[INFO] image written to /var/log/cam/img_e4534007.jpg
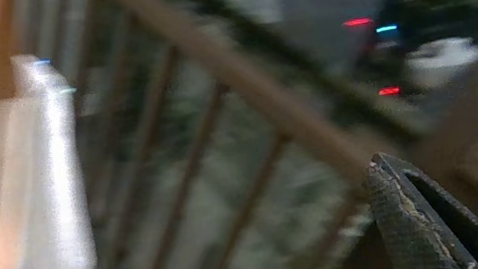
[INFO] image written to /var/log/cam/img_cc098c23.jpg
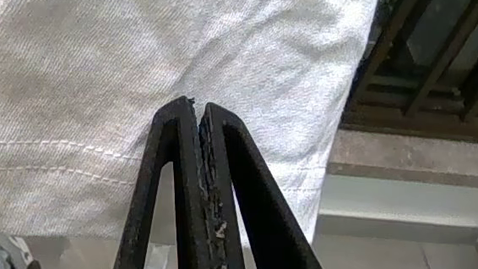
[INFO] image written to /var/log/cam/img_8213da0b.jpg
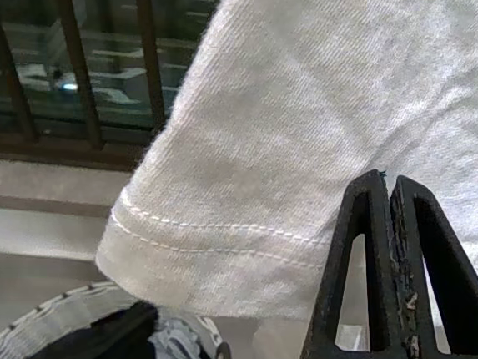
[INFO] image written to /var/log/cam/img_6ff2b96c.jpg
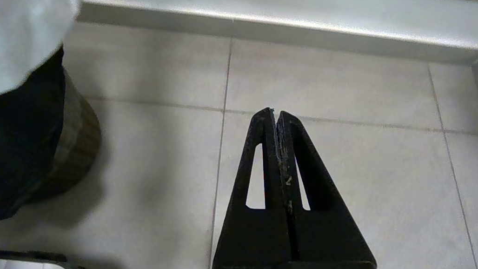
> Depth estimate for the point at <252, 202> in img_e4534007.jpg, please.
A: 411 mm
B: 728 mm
B: 728 mm
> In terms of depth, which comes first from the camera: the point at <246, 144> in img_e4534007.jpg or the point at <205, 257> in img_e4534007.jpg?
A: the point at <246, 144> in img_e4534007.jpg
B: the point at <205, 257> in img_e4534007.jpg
A: the point at <246, 144> in img_e4534007.jpg
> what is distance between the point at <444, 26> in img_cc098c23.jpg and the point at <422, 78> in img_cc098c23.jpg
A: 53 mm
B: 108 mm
B: 108 mm
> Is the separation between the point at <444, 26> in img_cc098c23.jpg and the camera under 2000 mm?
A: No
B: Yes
B: Yes
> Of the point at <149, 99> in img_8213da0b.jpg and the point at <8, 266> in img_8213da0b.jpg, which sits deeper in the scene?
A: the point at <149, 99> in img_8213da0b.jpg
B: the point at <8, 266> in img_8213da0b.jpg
B: the point at <8, 266> in img_8213da0b.jpg
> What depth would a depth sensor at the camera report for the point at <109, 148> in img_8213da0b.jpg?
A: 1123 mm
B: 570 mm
A: 1123 mm
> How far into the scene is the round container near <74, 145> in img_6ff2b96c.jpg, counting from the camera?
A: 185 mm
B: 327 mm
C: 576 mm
C: 576 mm
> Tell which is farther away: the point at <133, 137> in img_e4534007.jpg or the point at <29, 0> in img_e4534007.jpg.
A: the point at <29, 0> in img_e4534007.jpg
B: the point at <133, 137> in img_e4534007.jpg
A: the point at <29, 0> in img_e4534007.jpg
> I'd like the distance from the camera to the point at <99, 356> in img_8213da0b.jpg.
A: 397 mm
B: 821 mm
B: 821 mm
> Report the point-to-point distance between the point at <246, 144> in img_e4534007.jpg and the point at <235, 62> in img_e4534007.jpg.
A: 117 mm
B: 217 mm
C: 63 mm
A: 117 mm
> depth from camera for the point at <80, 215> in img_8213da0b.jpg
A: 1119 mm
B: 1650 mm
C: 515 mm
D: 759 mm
A: 1119 mm
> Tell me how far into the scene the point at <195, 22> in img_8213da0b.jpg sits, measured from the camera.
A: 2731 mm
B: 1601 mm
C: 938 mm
C: 938 mm
